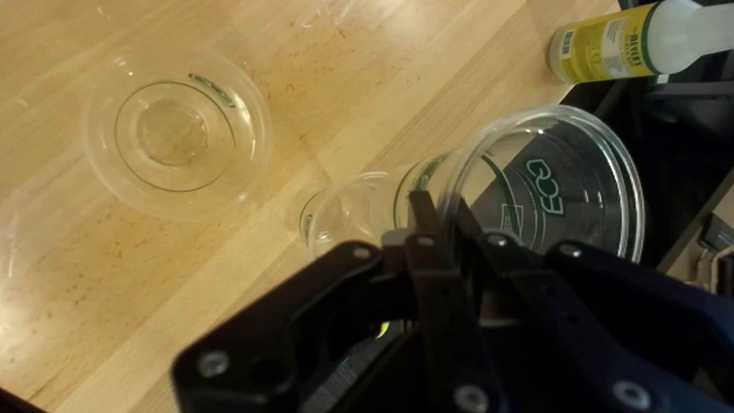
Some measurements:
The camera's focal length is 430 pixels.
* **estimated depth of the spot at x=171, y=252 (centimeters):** 34.3
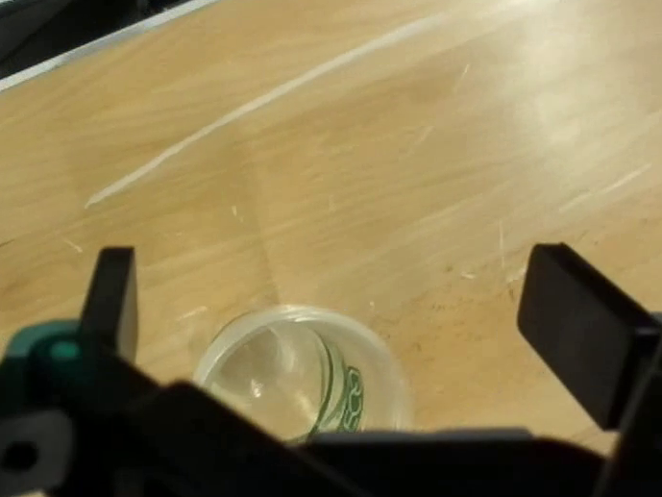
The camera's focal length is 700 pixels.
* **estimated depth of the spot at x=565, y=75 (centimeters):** 44.6
